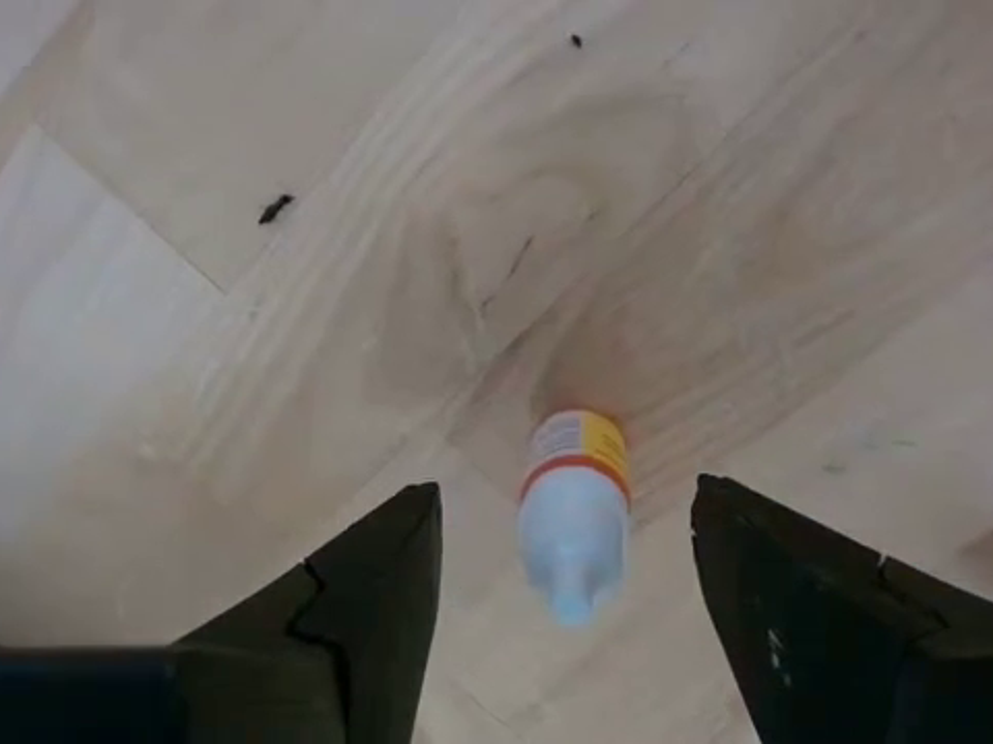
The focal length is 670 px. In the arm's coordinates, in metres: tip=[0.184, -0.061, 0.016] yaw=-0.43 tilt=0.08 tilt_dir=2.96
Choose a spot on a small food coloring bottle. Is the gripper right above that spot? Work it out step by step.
Small food coloring bottle: pixel (576, 497)
Going straight down, the gripper lands at: (561, 495)
Error right in the image: about 0.002 m
Error up in the image: about 0.000 m
Image right, in the arm's axes = (cos(yaw), sin(yaw)) = (cos(-0.43), sin(-0.43)) = (0.909, -0.417)
Image up, in the arm's axes = (-sin(yaw), cos(yaw)) = (0.417, 0.909)
Move = error right * image right + error up * image up = 0.002 * (0.909, -0.417) + 0.000 * (0.417, 0.909) = (0.002, -0.001) m
Goal = tip + move = (0.184, -0.061) + (0.002, -0.001) = (0.186, -0.062) m
Distance to move = sqrt(0.002^2 + (-0.001)^2) = 0.002 m
Lined up (within 0.02 m)? 0.002 < 0.02, so yes
